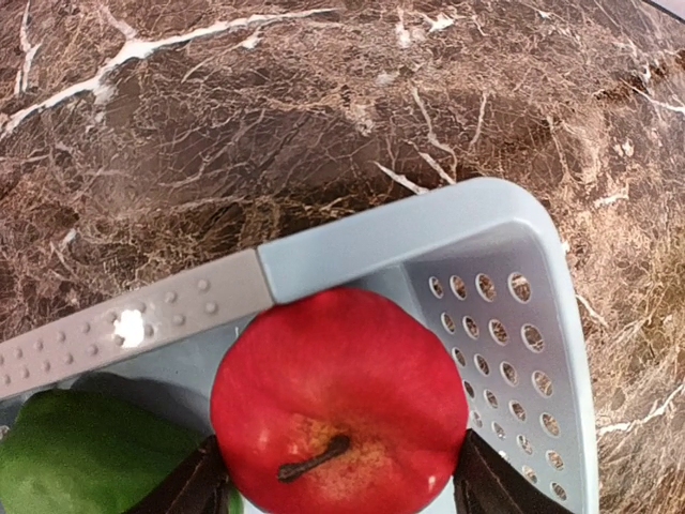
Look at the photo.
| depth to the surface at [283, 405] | 7.9 centimeters. |
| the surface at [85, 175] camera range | 13.4 centimeters. |
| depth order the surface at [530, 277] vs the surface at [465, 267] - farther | The surface at [465, 267]. |
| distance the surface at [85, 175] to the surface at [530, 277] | 17.2 centimeters. |
